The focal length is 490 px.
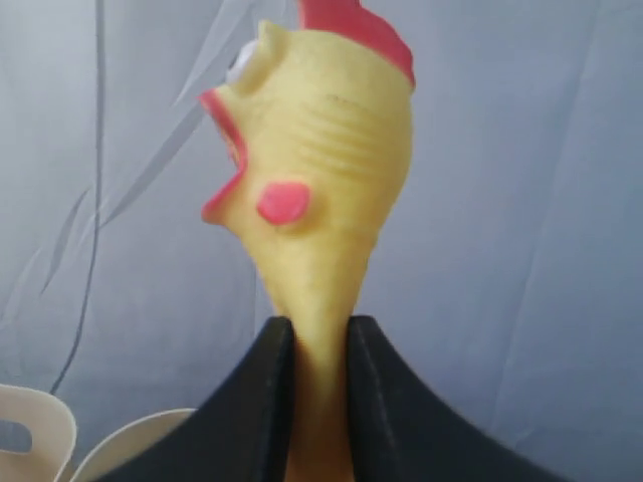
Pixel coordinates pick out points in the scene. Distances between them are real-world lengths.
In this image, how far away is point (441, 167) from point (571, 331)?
207 mm

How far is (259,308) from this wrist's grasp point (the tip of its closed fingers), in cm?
36.6

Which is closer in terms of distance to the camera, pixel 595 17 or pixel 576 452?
pixel 595 17

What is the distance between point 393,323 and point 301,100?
15.47 inches

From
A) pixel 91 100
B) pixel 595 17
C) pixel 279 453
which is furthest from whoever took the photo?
pixel 91 100

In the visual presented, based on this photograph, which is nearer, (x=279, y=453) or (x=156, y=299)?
(x=279, y=453)

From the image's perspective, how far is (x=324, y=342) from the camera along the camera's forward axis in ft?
0.351

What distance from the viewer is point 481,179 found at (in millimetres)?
417

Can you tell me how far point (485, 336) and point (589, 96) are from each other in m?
0.230

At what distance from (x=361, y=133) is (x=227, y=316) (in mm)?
401

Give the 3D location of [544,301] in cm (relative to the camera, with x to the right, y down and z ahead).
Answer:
(20.5, 7.5, 45.7)

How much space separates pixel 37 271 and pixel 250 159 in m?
0.440

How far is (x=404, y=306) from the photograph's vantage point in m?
0.468

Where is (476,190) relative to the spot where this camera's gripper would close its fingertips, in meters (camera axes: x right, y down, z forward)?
(0.133, -0.057, 0.300)

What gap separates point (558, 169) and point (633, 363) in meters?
0.215

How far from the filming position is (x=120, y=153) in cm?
42.2

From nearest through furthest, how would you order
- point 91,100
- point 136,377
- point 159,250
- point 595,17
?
point 595,17 → point 91,100 → point 159,250 → point 136,377

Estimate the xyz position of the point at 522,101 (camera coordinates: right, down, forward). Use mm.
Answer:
(159, -93, 392)

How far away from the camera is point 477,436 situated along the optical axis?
0.068 metres

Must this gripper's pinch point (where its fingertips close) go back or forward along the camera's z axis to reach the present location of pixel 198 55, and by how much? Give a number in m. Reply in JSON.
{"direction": "forward", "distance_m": 0.269}

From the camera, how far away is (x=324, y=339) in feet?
0.352

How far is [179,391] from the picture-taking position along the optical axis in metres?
0.518

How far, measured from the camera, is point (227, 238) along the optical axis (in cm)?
45.0

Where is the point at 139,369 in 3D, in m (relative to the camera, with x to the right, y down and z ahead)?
(-0.185, 0.152, 0.510)

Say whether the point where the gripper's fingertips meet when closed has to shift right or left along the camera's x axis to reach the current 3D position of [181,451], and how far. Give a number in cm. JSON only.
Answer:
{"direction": "left", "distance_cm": 1.8}

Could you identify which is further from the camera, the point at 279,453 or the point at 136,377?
the point at 136,377

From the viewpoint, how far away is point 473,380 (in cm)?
49.6
